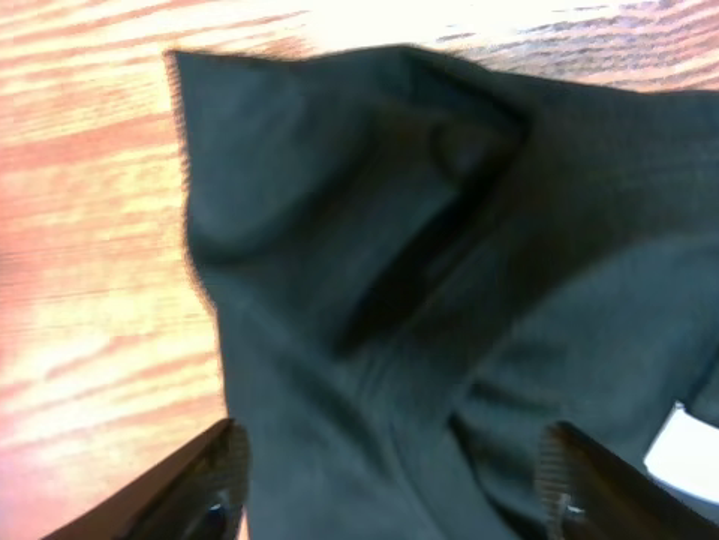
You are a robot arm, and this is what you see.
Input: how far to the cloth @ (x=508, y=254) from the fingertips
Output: Around 9.9 centimetres
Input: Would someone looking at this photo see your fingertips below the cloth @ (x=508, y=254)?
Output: Yes
